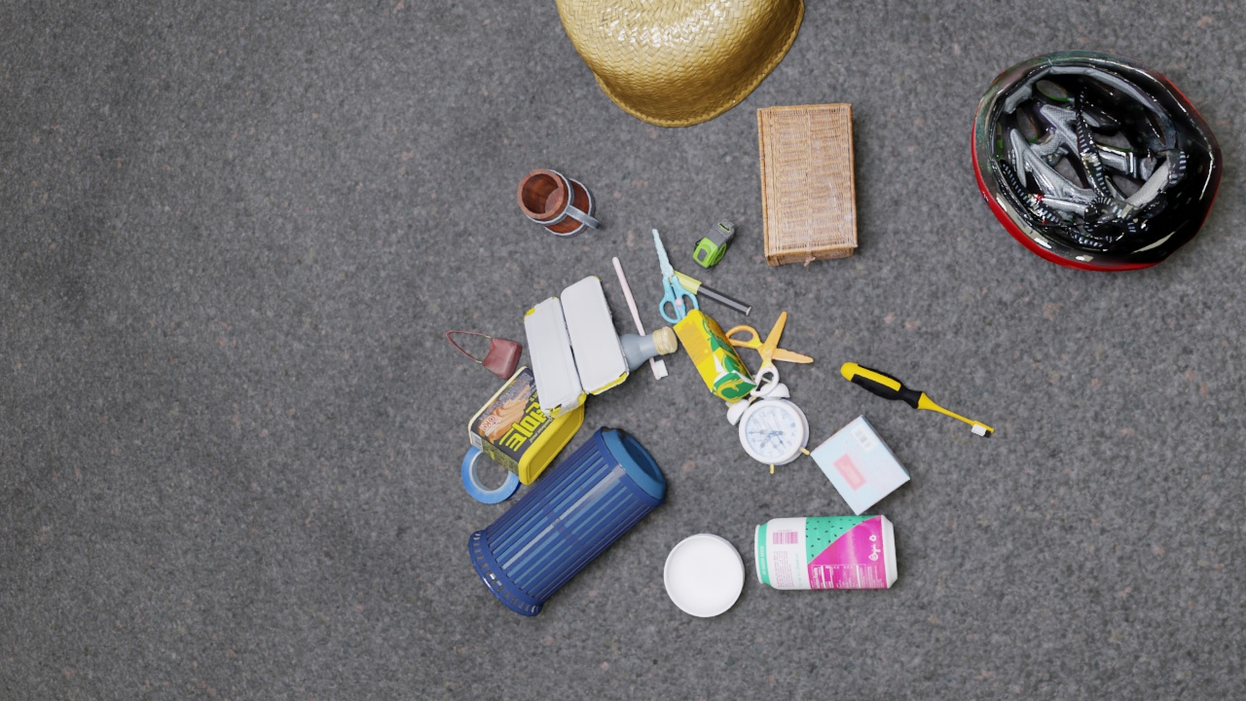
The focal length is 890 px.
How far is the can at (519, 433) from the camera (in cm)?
121.7
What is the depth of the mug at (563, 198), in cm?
121.3
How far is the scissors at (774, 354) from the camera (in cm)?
116.2
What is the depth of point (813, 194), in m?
1.065
